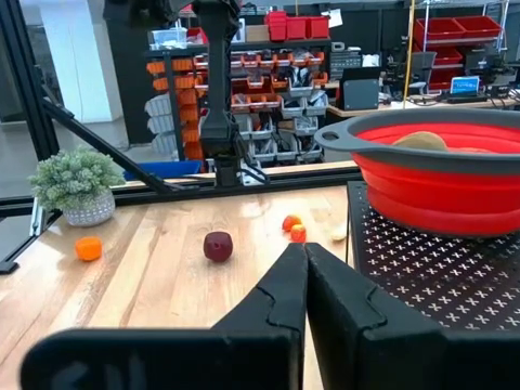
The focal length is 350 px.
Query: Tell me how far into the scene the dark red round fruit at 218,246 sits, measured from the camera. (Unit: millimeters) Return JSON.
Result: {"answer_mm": 520}
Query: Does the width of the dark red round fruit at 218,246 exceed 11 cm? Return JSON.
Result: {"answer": false}
